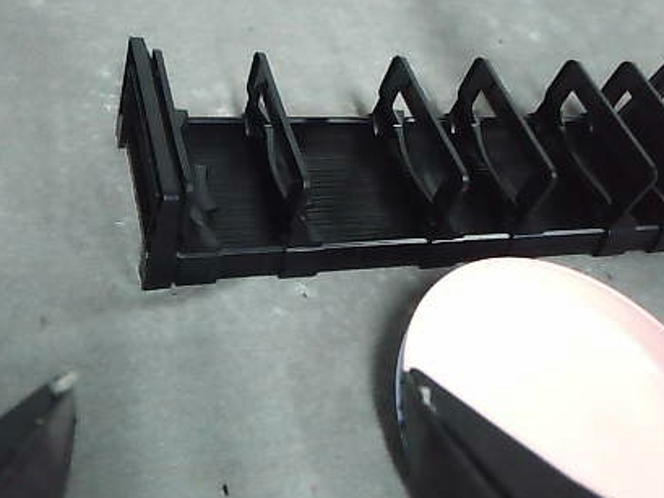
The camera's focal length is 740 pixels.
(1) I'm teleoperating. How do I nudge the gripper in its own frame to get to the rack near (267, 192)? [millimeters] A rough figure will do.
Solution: Right: 15 millimeters, down: 73 millimeters and forward: 327 millimeters
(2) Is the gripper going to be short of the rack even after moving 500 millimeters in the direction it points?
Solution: No
